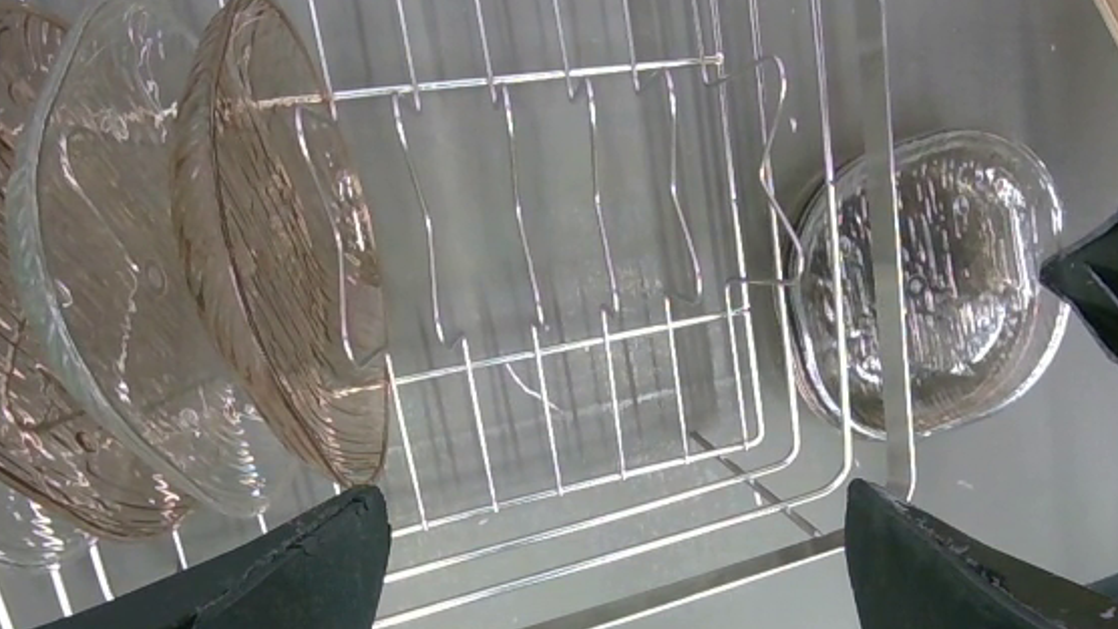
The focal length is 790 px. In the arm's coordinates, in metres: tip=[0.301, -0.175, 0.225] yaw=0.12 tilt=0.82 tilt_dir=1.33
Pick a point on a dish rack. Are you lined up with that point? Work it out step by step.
Dish rack: pixel (564, 99)
Going straight down, the gripper lands at: (449, 393)
Offset right in the image ≈ 0.051 m
Offset up in the image ≈ 0.127 m
Image right, in the arm's axes = (cos(yaw), sin(yaw)) = (cos(0.12), sin(0.12)) = (0.993, 0.120)
Image up, in the arm's axes = (-sin(yaw), cos(yaw)) = (-0.120, 0.993)
Move = offset right × image right + offset up × image up = 0.051 × (0.993, 0.120) + 0.127 × (-0.120, 0.993) = (0.035, 0.132) m
Goal = tip + move = (0.301, -0.175) + (0.035, 0.132) = (0.336, -0.043) m
Distance to move = √(0.035² + 0.132²) = 0.137 m
Lined up (within 0.02 m)? 0.137 ≥ 0.02, so no
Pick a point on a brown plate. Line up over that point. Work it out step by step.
Brown plate: pixel (19, 425)
Going straight down, the gripper lands at: (449, 393)
Offset right in the image ≈ -0.130 m
Offset up in the image ≈ 0.006 m (measured in the arm's xy plane; from this camera angle, the point appears below the landing spot)
Image right, in the arm's axes = (cos(yaw), sin(yaw)) = (cos(0.12), sin(0.12)) = (0.993, 0.120)
Image up, in the arm's axes = (-sin(yaw), cos(yaw)) = (-0.120, 0.993)
Move = offset right × image right + offset up × image up = -0.130 × (0.993, 0.120) + 0.006 × (-0.120, 0.993) = (-0.130, -0.010) m
Goal = tip + move = (0.301, -0.175) + (-0.130, -0.010) = (0.171, -0.185) m
Distance to move = √((-0.130)² + (-0.010)²) = 0.130 m
Already lined up (within 0.02 m)? 0.130 ≥ 0.02, so no
